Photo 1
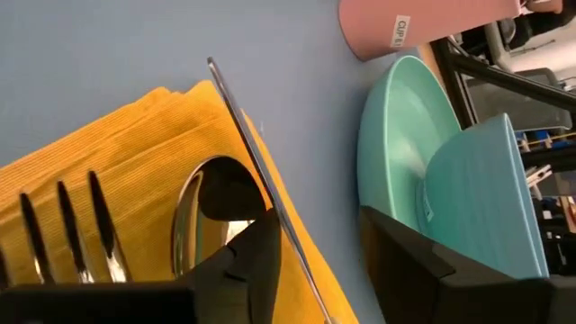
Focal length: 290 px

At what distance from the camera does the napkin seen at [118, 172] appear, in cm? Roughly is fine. Around 10cm.
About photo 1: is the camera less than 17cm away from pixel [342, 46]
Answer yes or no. No.
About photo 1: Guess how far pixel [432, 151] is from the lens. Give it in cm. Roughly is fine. Around 32cm.
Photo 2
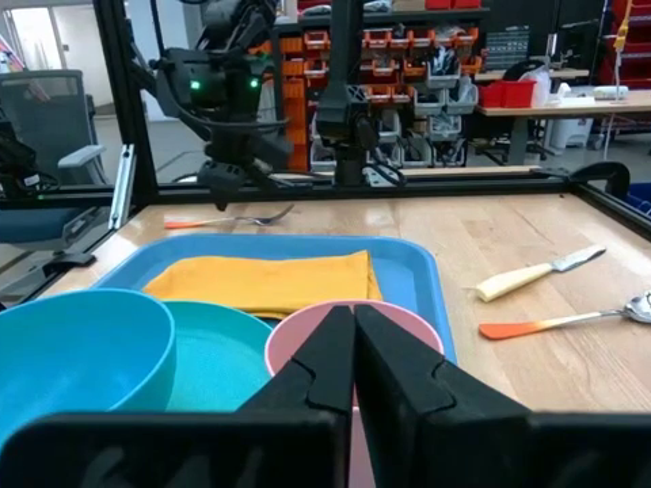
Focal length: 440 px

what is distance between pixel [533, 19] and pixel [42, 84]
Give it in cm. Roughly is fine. Around 364cm.
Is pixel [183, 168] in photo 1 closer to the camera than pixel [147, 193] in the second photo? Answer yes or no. Yes.
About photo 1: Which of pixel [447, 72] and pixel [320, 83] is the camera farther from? Pixel [447, 72].
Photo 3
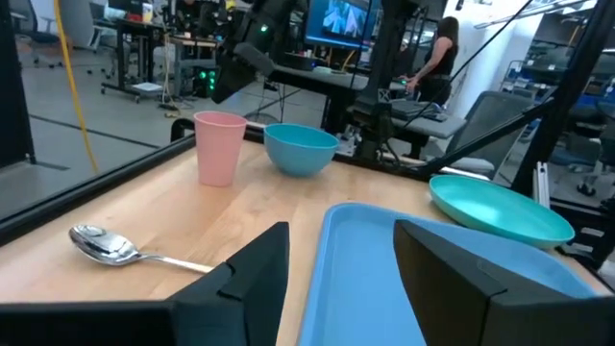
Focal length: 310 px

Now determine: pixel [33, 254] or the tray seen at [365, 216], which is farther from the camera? The tray seen at [365, 216].
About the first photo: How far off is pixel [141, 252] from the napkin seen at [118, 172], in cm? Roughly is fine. Around 3cm.
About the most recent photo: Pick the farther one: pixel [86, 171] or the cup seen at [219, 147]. Pixel [86, 171].
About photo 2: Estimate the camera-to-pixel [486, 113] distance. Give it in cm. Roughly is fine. Around 217cm.
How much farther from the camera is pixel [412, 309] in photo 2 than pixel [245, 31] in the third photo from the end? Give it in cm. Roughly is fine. 28cm.
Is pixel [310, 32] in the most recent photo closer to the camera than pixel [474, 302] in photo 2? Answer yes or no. No.
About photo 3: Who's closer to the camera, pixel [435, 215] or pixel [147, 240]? Pixel [147, 240].
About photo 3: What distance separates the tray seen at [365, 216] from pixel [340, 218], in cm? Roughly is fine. Around 5cm.
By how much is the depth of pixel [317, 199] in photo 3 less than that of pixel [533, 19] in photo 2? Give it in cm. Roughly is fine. 311cm.
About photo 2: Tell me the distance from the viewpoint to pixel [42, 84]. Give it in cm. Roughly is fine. Around 206cm.
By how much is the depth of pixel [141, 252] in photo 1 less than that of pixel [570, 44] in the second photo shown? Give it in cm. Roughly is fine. 356cm.
